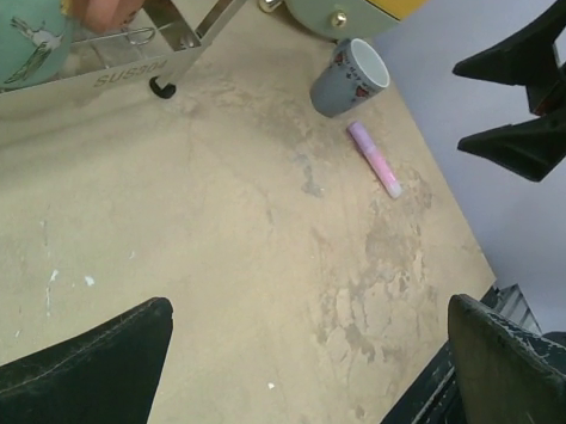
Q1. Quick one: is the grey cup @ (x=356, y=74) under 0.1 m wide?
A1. yes

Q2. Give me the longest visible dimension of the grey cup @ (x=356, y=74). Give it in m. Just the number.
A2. 0.102

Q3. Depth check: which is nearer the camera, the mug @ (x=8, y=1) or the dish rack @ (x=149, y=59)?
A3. mug

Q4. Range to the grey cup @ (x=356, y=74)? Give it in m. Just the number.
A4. 0.542

